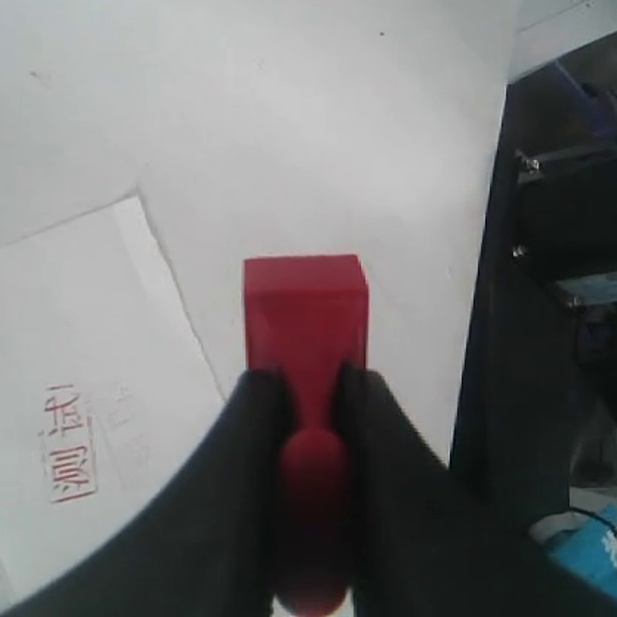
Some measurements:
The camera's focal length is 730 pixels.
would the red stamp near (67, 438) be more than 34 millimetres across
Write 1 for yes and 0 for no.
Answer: 0
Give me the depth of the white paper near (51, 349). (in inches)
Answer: I'd say 11 inches.
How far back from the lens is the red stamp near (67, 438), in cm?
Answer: 27 centimetres.
